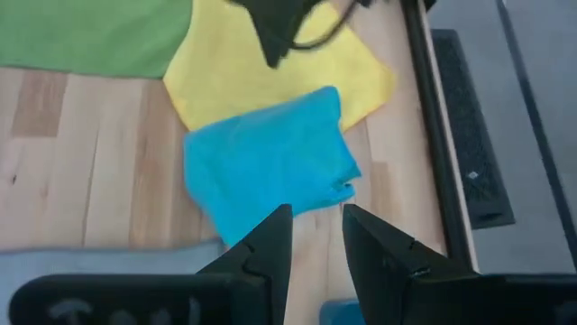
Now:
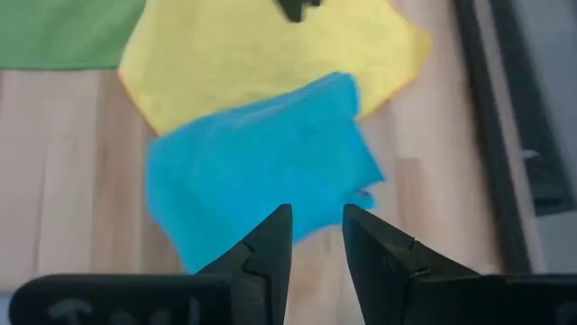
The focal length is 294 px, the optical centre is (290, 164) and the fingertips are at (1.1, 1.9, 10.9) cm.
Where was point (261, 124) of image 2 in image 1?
[271, 125]
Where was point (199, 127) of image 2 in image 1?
[221, 126]
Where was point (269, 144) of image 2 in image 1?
[276, 141]
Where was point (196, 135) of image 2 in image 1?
[219, 132]
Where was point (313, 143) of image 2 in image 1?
[309, 143]
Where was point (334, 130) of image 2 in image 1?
[325, 135]
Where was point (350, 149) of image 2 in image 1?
[335, 149]
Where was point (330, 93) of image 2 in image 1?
[321, 103]
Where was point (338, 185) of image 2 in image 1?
[328, 176]
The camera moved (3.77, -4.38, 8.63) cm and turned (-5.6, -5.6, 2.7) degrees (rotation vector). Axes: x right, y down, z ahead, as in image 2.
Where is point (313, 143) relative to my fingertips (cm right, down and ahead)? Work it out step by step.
Match in image 1: (309, 143)
Lens distortion: small
Corrected for the turn = (309, 143) rotated by (5.6, 5.6, -2.7) degrees = (337, 112)
Disparity in y = 112 - 143 = -31 px
Pixels from centre = 112 - 164 = -52 px
Depth = (focal length · move down - pixels from centre · move ahead) / disparity = (294 · (-4.38) - (-52) · 8.63) / (-31) = (-1287.72 - (-448.76)) / (-31) = -838.96 / (-31) = 27.1 cm
Right of the camera = (x - centre x) · depth / focal length = (313 - 290) · 27.1 / 294 = 2.1 cm
Down from the camera = (y - centre y) · depth / focal length = (143 - 164) · 27.1 / 294 = -1.9 cm
From the fingertips = (right, down, depth) - fingertips = (2.1, -1.9, 27.1) - (1.1, 1.9, 10.9) = (1.0, -3.8, 16.2) cm
Between the fingers? no
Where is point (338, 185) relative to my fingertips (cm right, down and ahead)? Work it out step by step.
Match in image 1: (328, 176)
Lens distortion: small
Corrected for the turn = (328, 176) rotated by (5.6, 5.6, -2.7) degrees = (358, 145)
Disparity in y = 145 - 185 = -40 px
Pixels from centre = 145 - 164 = -19 px
Depth = (focal length · move down - pixels from centre · move ahead) / disparity = (294 · (-4.38) - (-19) · 8.63) / (-40) = (-1287.72 - (-163.97)) / (-40) = -1123.75 / (-40) = 28.1 cm
Right of the camera = (x - centre x) · depth / focal length = (338 - 290) · 28.1 / 294 = 4.6 cm
Down from the camera = (y - centre y) · depth / focal length = (185 - 164) · 28.1 / 294 = 2.0 cm
From the fingertips = (right, down, depth) - fingertips = (4.6, 2.0, 28.1) - (1.1, 1.9, 10.9) = (3.5, 0.1, 17.2) cm
Between the fingers? no
